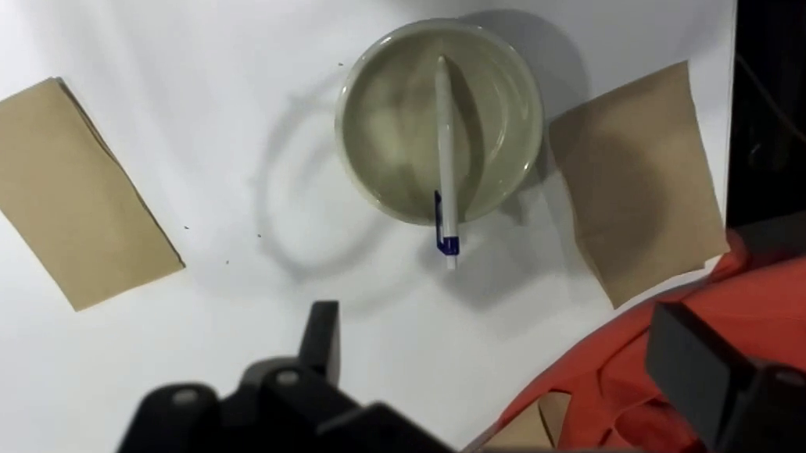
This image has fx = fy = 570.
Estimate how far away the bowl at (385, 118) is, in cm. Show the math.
Physical size ≈ 13.6 cm
Edge pixels: (335, 131), (541, 111)
Size in the image = √((541 - 335)² + (131 - 111)²) = 207 px
Depth = focal length · physical size / size in the image = 570 · 13.6 / 207 = 37.4 cm
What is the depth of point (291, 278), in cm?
48.1
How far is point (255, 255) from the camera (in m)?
0.469
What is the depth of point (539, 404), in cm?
52.7
